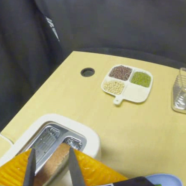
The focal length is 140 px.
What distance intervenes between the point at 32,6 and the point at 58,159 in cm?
76.4

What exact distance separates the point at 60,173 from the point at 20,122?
13.07 inches

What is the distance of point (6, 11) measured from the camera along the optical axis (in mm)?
444

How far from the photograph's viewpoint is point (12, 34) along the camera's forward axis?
516 millimetres

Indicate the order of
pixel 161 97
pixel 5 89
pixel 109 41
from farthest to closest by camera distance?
1. pixel 109 41
2. pixel 5 89
3. pixel 161 97

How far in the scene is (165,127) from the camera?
340 mm

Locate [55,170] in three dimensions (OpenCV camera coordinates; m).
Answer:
(-0.038, 0.103, 0.135)

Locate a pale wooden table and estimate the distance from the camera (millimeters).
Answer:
(143,134), 335 millimeters

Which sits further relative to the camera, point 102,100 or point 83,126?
point 102,100

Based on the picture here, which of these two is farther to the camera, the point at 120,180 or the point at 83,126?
the point at 83,126

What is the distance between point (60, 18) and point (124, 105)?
0.550 metres

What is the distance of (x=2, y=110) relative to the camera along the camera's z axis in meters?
0.561

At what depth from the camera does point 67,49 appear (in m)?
0.735

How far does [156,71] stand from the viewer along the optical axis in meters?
0.501

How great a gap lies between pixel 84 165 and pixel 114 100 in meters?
0.316

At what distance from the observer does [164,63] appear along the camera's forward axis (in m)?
0.592

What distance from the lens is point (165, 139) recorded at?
0.315 meters

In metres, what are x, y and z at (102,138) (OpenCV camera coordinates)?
(0.030, 0.132, 0.341)
